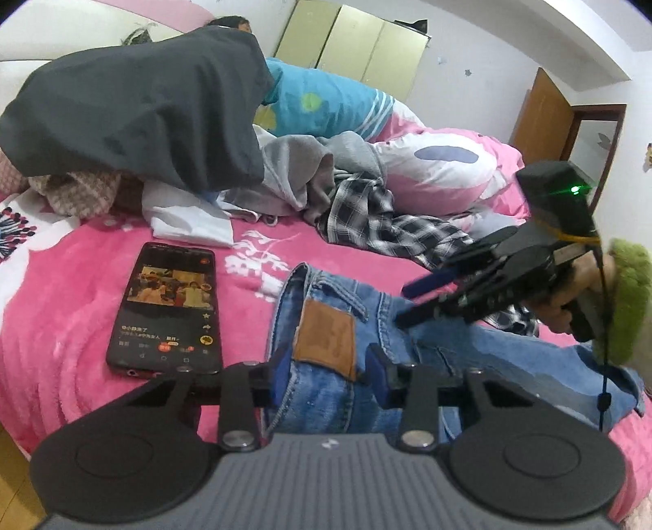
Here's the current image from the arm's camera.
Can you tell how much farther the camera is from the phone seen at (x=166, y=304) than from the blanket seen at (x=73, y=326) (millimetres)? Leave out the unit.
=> 55
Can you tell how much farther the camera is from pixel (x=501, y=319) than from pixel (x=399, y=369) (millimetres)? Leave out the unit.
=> 326
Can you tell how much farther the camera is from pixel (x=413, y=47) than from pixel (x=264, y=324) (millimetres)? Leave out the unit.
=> 1514
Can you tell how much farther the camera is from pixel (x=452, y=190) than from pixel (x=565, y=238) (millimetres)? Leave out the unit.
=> 486
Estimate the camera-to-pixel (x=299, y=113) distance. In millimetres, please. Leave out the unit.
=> 612
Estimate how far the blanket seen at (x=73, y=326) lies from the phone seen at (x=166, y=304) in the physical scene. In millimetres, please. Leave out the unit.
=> 76
